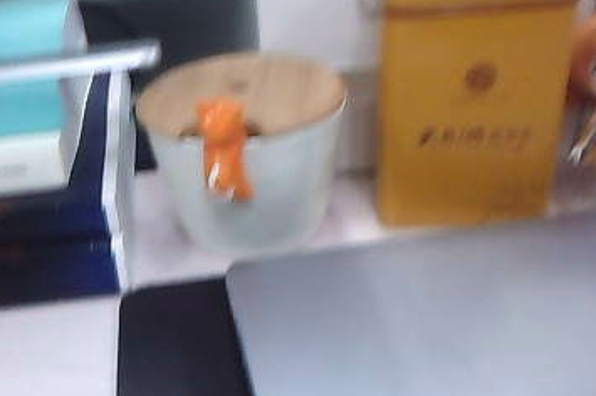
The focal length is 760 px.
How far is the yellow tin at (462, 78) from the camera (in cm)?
34.7
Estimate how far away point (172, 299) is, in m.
0.374
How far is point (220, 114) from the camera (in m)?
0.337
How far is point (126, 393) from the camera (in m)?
0.322
